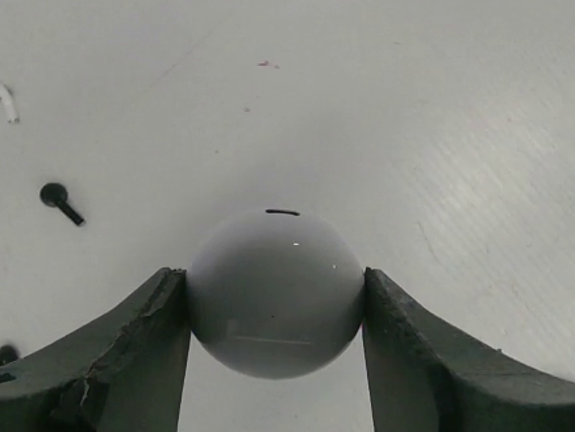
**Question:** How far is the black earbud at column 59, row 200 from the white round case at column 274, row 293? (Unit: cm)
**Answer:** 22.9 cm

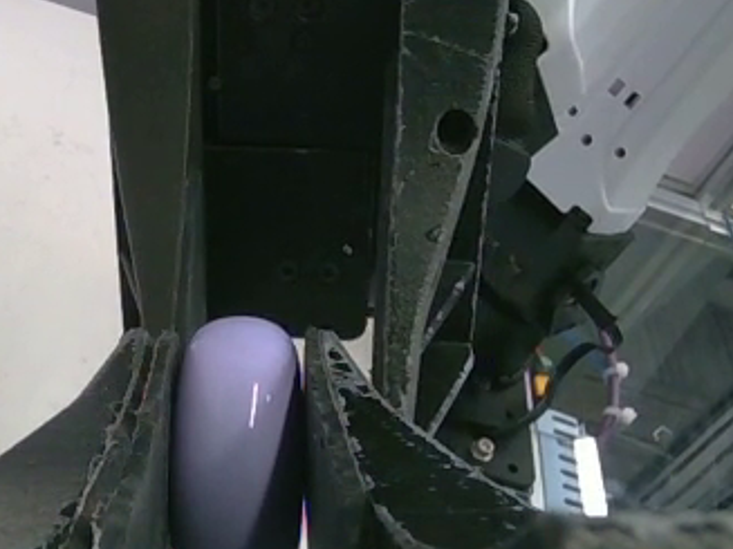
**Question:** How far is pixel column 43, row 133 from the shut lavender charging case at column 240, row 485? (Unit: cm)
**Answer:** 53.9 cm

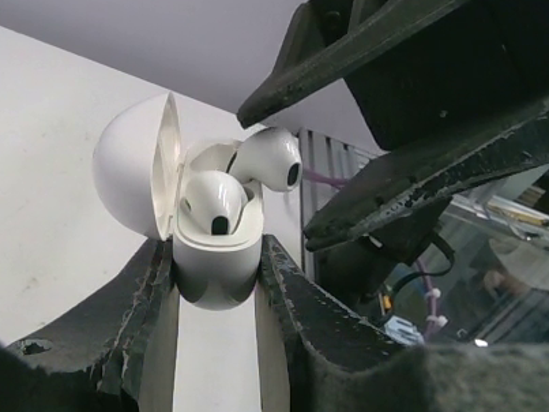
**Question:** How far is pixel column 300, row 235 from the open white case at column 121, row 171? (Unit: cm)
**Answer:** 50.0 cm

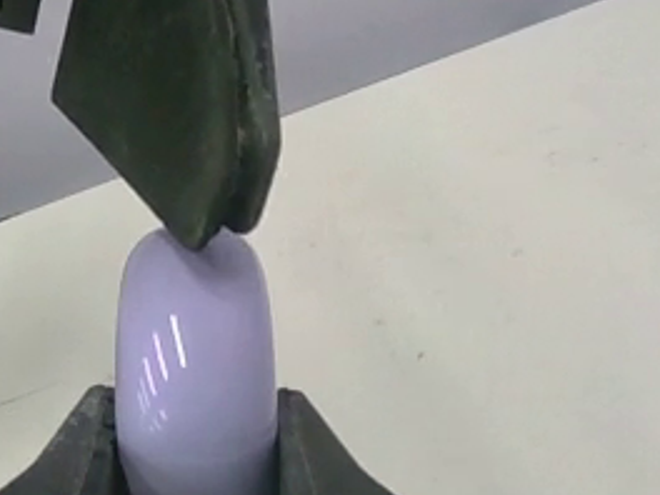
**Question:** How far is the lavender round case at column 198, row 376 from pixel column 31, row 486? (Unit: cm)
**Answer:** 2.4 cm

